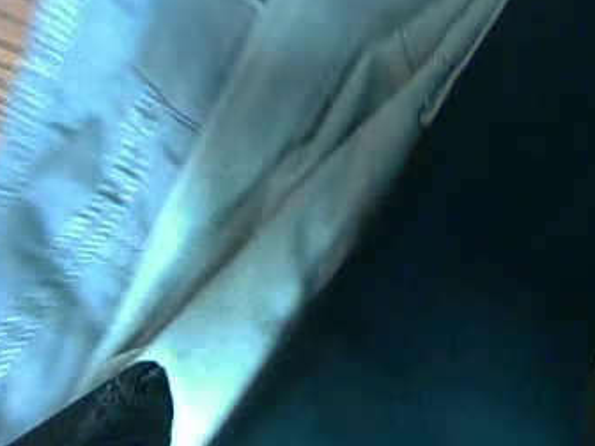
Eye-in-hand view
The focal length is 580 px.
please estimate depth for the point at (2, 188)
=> 7.8 inches
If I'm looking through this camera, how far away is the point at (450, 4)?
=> 6.1 inches
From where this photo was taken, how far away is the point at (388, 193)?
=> 6.0 inches
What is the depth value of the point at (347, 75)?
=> 6.3 inches
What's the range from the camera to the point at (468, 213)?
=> 6.0 inches
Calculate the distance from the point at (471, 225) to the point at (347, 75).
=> 2.1 inches
